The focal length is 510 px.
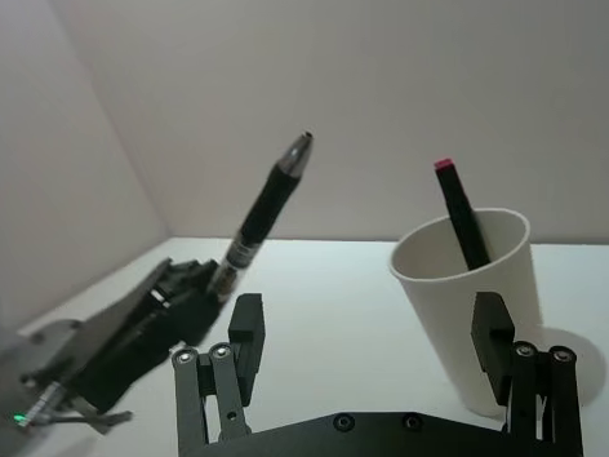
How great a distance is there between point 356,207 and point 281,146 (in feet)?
0.439

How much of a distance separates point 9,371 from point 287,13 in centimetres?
43.5

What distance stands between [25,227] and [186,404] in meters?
0.853

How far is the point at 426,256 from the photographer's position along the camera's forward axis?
1.140 feet

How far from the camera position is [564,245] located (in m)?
0.469

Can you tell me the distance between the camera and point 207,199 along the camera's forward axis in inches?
35.30

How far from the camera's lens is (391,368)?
1.350 ft

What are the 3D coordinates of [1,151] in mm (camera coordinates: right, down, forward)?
(-489, -125, 840)

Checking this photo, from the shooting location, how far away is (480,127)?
0.471 meters

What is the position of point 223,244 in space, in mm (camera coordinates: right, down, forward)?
(-139, 27, 898)

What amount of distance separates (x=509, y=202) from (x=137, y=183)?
75.6 cm

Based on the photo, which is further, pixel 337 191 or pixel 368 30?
pixel 337 191

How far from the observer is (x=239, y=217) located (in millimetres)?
851

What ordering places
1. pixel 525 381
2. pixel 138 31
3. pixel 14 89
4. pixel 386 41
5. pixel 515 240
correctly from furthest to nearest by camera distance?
pixel 14 89 → pixel 138 31 → pixel 386 41 → pixel 515 240 → pixel 525 381

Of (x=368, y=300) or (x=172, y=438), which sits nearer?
(x=172, y=438)

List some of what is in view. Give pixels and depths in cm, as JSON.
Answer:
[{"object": "cup", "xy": [436, 302], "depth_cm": 28.8}]

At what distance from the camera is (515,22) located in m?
0.399

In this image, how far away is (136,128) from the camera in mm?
936
